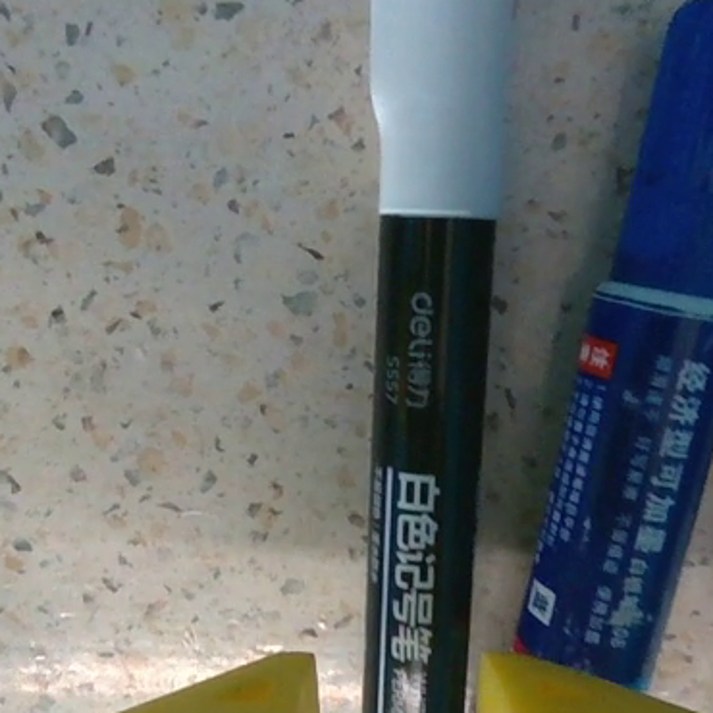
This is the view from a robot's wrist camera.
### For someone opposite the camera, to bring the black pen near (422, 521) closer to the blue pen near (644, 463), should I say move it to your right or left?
left

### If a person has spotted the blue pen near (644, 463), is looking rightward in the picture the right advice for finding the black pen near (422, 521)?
no

